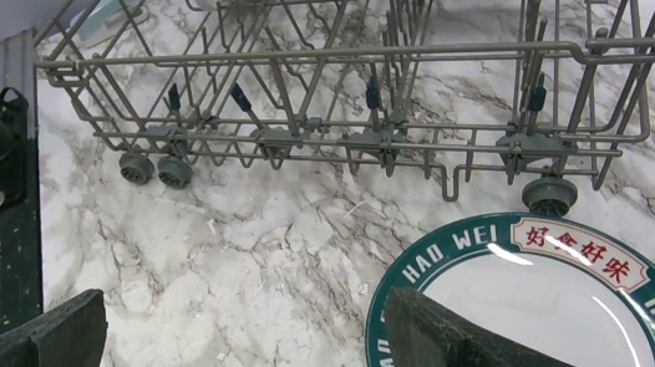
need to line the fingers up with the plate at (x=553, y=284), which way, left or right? Right
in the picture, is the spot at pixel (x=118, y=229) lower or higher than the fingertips Higher
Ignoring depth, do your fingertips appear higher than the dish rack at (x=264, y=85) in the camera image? No
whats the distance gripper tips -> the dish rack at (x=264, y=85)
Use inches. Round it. Approx. 16 in
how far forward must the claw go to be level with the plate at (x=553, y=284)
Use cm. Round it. Approx. 11 cm
